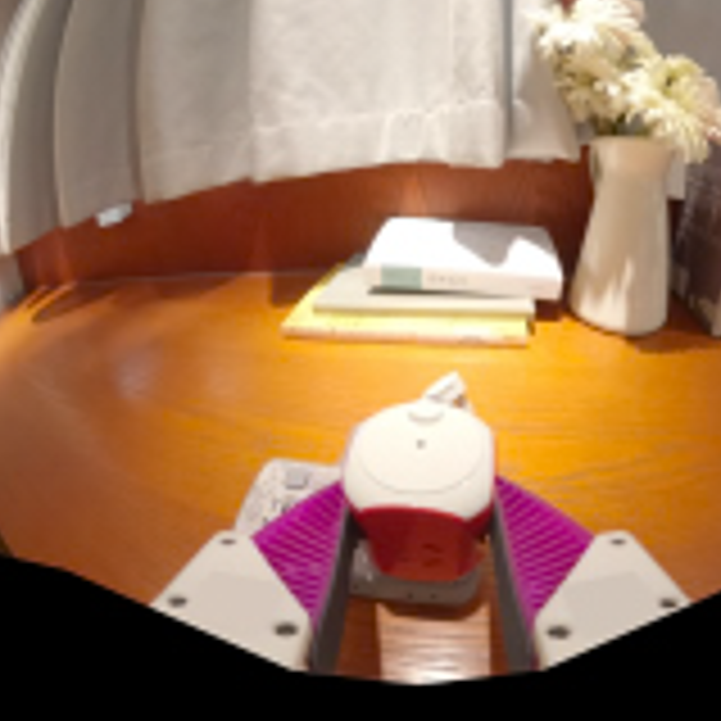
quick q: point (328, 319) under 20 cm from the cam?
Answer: No.
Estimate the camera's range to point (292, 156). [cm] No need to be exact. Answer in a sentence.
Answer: The distance between the lens and point (292, 156) is 40 cm.
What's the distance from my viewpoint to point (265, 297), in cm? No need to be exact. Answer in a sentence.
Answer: Point (265, 297) is at a depth of 58 cm.
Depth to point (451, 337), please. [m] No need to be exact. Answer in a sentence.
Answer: Point (451, 337) sits 0.40 m from the camera.
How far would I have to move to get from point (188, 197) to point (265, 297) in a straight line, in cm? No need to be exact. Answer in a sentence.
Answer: In the real scene, point (188, 197) and point (265, 297) are separated by 28 cm, point to point.
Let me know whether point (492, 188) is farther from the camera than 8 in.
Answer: Yes.
